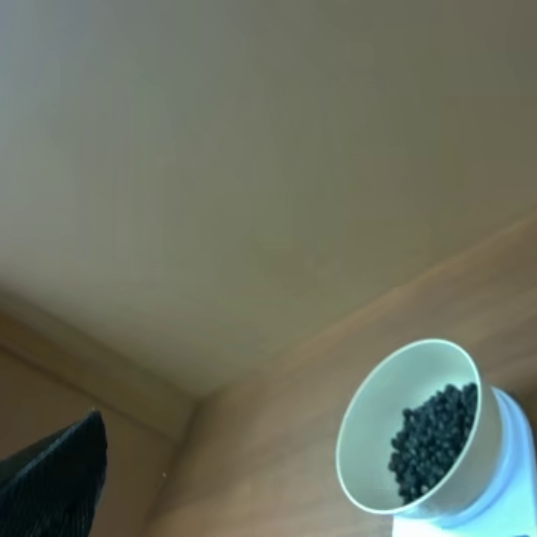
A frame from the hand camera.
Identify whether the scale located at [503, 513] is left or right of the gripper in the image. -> right
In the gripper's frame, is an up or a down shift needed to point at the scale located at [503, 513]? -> down
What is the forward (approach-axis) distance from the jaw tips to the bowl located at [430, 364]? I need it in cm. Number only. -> 33.9
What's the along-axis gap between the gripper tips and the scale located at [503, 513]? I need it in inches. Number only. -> 8.1
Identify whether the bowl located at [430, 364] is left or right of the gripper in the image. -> right
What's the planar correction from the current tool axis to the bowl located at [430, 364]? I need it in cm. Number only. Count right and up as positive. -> (8.9, -22.5)
